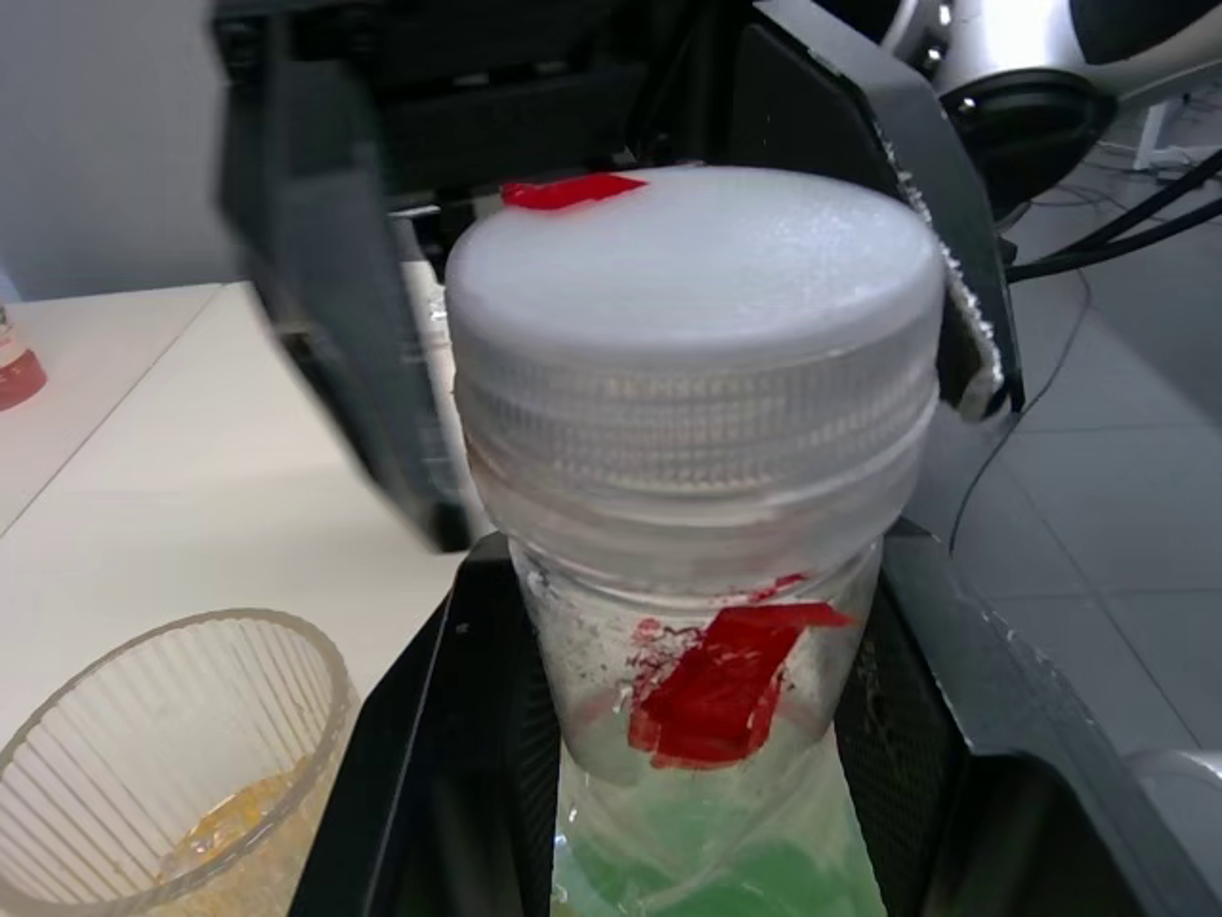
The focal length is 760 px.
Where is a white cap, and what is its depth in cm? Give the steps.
Location: (745, 434)
Endpoints: (459, 369), (934, 379)
Span in pixels = √((934 − 459)² + (379 − 369)²) = 475 px
Actual span ≈ 3.4 cm
Distance = focal length × actual span ÷ span in pixels = 760 × 3.4 ÷ 475 = 5.4 cm
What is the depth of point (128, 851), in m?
0.172
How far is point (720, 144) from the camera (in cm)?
10.3
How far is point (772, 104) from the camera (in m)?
0.088
